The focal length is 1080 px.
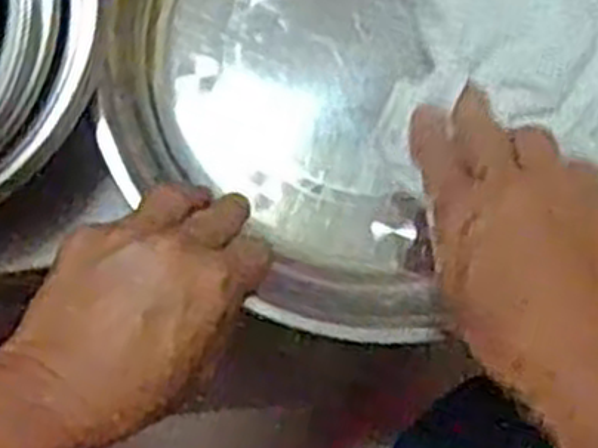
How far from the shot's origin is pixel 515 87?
52.5cm

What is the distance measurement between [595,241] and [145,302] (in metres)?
0.180

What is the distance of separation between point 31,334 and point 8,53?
108mm

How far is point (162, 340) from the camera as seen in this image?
1.367 ft

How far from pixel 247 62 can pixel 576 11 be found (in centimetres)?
16.0

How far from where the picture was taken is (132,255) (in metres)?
0.427

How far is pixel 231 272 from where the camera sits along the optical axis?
1.408 feet

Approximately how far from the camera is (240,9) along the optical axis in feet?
1.747

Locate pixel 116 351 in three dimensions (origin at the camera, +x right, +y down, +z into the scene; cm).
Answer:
(-7.0, 4.8, 41.2)

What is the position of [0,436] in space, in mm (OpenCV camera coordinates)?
(-108, 77, 393)

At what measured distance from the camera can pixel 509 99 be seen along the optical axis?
0.526 meters

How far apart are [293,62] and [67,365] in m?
0.203

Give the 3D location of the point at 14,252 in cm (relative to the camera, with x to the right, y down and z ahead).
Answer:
(-14.6, 1.4, 54.8)

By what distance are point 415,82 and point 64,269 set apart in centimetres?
19.5

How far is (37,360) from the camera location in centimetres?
40.4

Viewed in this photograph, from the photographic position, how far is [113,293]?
1.376 feet

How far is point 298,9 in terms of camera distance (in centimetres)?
53.1
